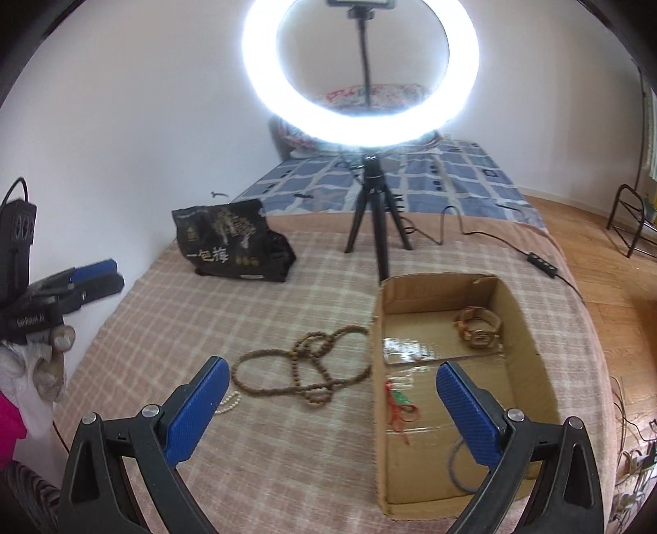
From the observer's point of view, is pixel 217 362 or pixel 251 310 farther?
pixel 251 310

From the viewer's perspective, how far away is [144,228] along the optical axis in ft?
1.75

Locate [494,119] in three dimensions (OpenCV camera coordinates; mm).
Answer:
(983, -993, 1028)

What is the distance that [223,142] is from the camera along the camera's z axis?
2.474ft

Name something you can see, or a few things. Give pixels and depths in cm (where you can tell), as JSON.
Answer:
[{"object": "black snack bag", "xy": [234, 247], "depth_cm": 41.9}, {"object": "grey ring", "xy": [456, 464]}, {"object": "shallow cardboard box", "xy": [515, 342], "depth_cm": 23.2}, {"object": "switch", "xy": [542, 261], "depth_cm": 34.4}, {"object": "black tripod", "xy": [376, 222], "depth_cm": 34.0}, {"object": "red-green cord", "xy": [400, 407]}]

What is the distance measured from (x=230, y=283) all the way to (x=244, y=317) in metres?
0.10

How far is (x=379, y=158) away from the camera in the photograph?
0.984ft

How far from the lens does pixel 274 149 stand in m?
1.07

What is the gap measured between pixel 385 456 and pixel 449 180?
0.79 m

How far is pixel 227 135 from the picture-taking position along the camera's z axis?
2.497ft

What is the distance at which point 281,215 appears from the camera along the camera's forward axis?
25.38 inches

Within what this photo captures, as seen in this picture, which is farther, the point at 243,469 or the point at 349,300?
the point at 349,300

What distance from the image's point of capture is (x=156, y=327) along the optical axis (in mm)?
390

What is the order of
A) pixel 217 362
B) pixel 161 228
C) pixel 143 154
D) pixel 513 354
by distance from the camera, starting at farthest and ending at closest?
pixel 161 228 > pixel 143 154 > pixel 513 354 > pixel 217 362

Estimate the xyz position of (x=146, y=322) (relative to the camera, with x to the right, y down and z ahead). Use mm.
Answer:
(-367, 74, 404)

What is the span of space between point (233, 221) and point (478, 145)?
1.37 m

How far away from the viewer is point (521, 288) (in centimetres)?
32.6

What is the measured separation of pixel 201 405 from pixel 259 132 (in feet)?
3.77
